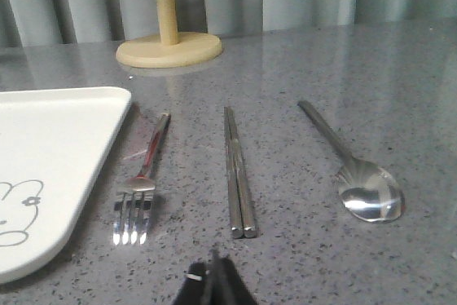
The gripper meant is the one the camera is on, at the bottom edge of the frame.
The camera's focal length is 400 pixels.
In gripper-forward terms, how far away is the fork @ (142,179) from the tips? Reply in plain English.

In the pointing direction, the distance still to close between the jaws and the fork @ (142,179) is 138 mm.

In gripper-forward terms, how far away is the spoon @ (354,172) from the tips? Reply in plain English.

In the pointing direction, the distance still to close between the jaws and the spoon @ (354,172) is 155 mm.

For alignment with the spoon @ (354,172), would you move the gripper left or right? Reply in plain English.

To reach the spoon @ (354,172), the hand has to go right.

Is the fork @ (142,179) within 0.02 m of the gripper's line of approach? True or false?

false

